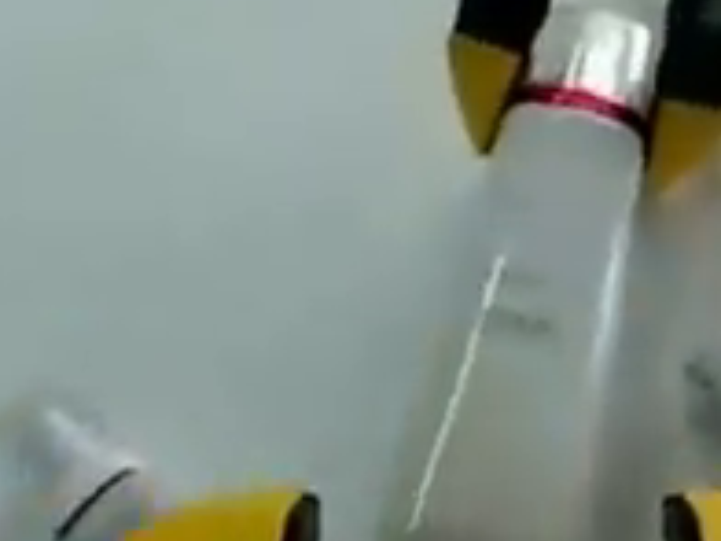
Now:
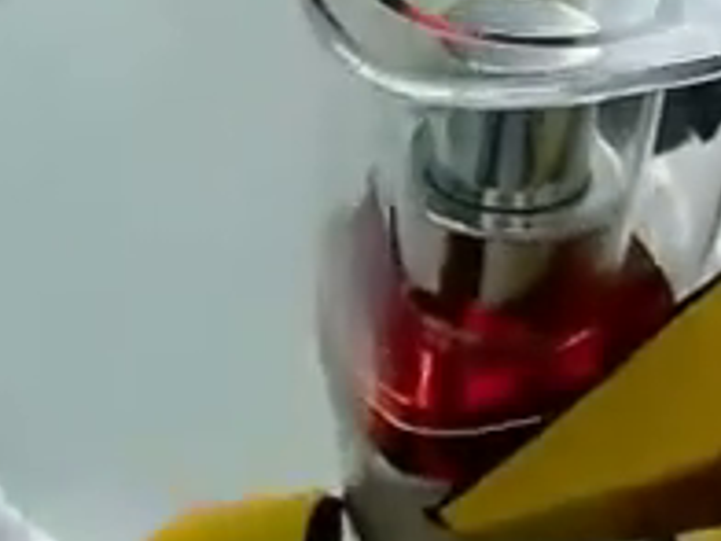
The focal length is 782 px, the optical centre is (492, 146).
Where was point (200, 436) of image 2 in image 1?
[298, 332]
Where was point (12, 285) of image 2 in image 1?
[91, 197]
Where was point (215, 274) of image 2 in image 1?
[302, 158]
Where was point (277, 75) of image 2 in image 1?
out of view
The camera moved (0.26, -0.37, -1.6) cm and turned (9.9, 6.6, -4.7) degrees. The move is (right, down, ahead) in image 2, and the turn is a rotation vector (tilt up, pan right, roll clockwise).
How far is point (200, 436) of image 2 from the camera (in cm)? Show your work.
Match in image 1: (298, 332)
Lens distortion: too large to triangulate
Depth by eye ≈ 20.0 cm
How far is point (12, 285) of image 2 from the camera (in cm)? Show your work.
Match in image 1: (91, 197)
Lens distortion: too large to triangulate
Depth by eye ≈ 23.7 cm
